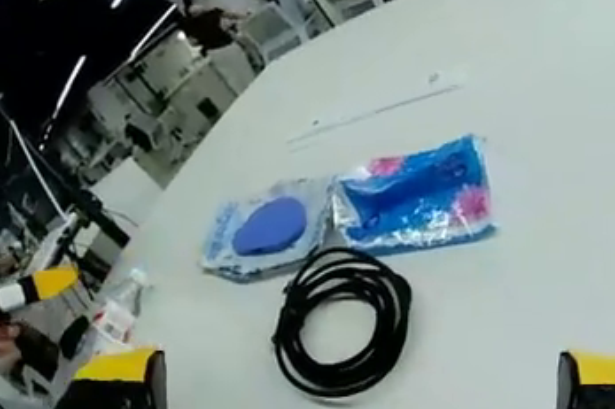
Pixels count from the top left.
The blue tissue pack located at [417, 200] measures 134 millimetres across.
The estimated depth of the blue tissue pack located at [417, 200] from the camera is 302 millimetres.
